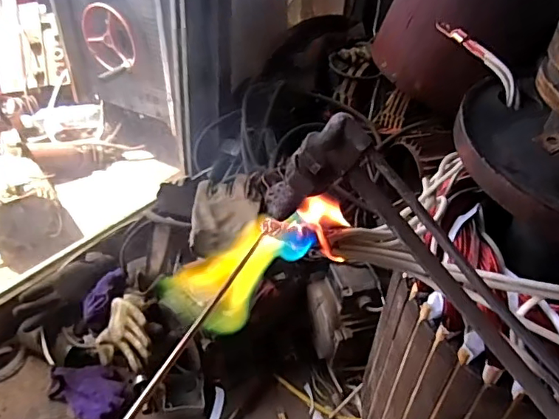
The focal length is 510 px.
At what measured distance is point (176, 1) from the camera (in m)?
1.007

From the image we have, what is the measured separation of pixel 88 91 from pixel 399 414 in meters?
1.302

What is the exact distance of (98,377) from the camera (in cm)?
94.9

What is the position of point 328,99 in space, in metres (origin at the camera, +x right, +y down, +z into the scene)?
(0.121, -0.271, 1.262)

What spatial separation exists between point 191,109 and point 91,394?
0.612 meters

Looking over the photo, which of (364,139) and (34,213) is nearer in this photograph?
(364,139)

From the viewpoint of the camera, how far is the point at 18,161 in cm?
120.1

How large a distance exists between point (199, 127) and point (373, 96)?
0.429 metres

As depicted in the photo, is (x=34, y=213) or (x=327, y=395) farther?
(x=34, y=213)

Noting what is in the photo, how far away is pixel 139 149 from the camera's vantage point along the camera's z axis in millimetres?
1525

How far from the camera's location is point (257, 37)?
126.8cm

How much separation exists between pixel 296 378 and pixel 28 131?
1.085 metres

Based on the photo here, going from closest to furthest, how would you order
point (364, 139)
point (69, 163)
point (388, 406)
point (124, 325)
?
point (364, 139), point (388, 406), point (124, 325), point (69, 163)

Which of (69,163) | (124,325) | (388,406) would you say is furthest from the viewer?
(69,163)

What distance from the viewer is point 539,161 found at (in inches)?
11.74

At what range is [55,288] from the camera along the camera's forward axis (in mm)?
996

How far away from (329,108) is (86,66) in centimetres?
69.9

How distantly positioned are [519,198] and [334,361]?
0.742 metres

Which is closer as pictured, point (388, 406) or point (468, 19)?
point (388, 406)

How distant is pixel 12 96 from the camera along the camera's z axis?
1.555 meters

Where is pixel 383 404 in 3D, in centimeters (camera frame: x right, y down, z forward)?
(9.5, 17.9, 46.5)

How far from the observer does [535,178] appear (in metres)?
0.290

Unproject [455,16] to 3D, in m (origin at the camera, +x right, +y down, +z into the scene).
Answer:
(0.337, -0.369, 0.964)
